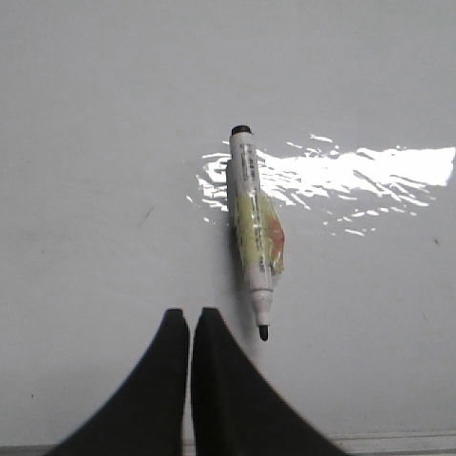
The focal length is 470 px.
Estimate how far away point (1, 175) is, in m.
0.312
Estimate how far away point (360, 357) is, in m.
0.265
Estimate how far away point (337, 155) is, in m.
0.319
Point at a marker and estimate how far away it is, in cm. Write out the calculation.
Pixel: (246, 199)
Opposite edges: (240, 125), (262, 339)
Size in pixels = sqrt((262 - 240)^2 + (339 - 125)^2) = 215 px
Actual size: about 12.7 cm
Distance = focal length * actual size / size in pixels = 470 * 12.7 / 215 = 27.8 cm
